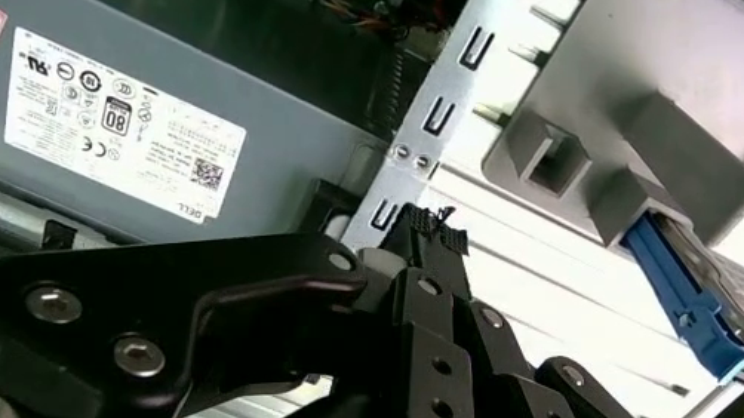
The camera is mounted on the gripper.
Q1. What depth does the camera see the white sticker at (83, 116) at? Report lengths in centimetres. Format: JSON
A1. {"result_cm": 19.7}

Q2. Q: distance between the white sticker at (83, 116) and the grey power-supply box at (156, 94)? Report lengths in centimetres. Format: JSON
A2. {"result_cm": 2.8}

